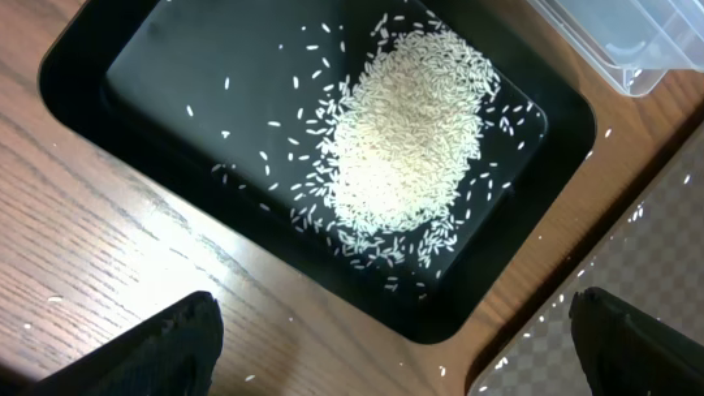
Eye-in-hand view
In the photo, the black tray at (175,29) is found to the left of the gripper.
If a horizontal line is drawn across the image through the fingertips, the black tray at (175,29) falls above it.
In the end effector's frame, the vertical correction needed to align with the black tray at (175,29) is 34 mm up.
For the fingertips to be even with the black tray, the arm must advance 185 mm.
